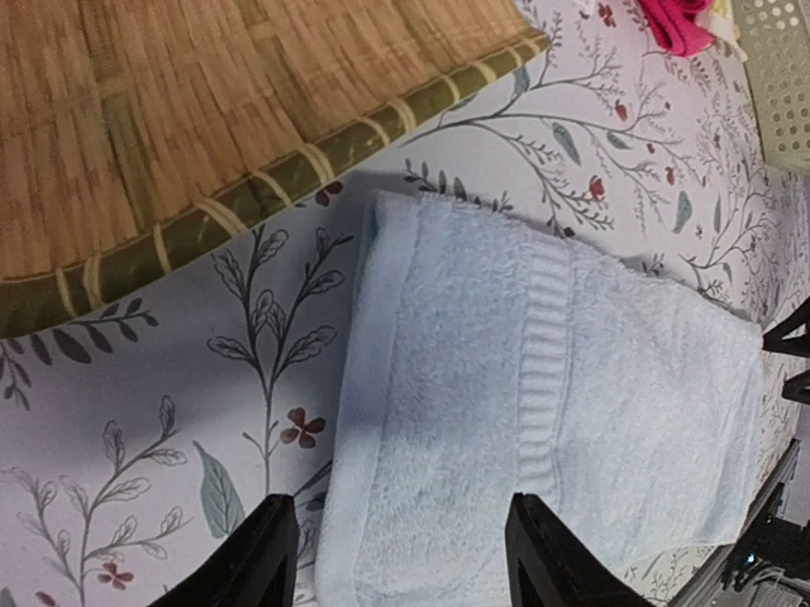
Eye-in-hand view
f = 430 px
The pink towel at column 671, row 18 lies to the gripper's right.
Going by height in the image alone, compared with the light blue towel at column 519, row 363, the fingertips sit lower.
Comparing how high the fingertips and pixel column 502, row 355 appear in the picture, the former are lower.
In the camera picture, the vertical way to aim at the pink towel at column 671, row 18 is up.
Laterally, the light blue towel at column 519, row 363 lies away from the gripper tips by 4.1 cm to the right.
